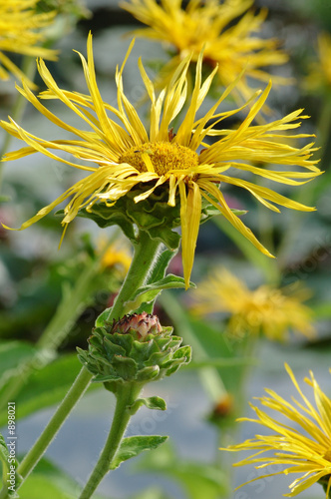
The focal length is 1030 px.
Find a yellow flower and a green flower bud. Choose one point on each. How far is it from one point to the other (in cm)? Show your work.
Yellow flower: at (253, 306), depth ≈ 64.9 cm
Green flower bud: at (134, 351), depth ≈ 28.0 cm
Offset in the image plane ≈ 6.4 cm
Depth offset = 64.9 - 28.0 = 36.9 cm
Distance = sqrt(offset in the image plane^2 + depth offset^2) = sqrt(6.4^2 + 36.9^2) = 37.5 cm
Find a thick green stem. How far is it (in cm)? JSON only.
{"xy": [113, 436], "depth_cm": 28.8}
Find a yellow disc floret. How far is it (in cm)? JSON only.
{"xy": [160, 157], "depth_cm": 29.2}
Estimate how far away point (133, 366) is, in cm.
27.9
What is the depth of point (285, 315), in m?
0.66
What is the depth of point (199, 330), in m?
0.63
